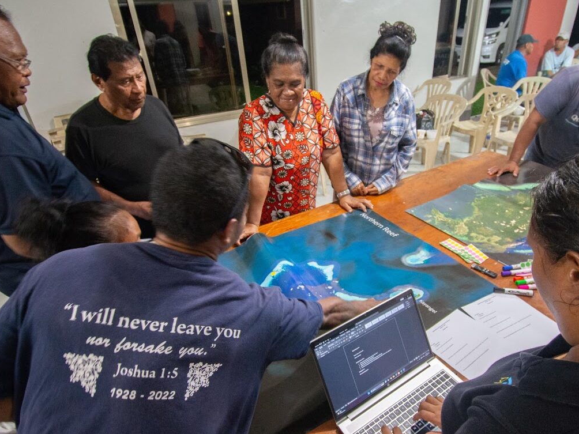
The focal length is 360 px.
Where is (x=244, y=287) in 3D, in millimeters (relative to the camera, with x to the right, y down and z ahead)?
(-101, 166, 856)

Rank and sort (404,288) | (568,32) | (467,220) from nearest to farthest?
(404,288) → (467,220) → (568,32)

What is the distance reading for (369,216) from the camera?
66.6 inches

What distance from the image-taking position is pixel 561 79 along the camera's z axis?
6.04ft

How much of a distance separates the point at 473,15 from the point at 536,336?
18.0 ft

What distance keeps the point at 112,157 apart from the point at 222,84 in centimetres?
273

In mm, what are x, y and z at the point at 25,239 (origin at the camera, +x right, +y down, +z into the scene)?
(-801, 69, 1187)

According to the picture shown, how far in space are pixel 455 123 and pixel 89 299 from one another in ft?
14.9

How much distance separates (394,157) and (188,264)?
4.71 ft

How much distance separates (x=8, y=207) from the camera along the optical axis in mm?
1200

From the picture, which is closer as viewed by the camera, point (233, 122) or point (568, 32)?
point (233, 122)

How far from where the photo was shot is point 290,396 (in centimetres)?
93

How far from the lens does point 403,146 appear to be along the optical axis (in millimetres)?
1986

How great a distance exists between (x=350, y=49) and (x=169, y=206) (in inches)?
155

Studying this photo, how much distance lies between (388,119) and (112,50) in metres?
1.31

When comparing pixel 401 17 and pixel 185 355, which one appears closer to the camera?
pixel 185 355

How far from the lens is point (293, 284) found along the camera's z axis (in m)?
1.27

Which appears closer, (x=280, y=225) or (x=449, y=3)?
(x=280, y=225)

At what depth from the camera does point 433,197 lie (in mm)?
1778

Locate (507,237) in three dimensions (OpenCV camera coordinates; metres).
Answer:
(0.92, 0.09, 1.43)

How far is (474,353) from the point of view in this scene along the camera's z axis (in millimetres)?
965

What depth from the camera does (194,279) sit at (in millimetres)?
798

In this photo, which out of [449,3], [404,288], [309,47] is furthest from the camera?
[449,3]
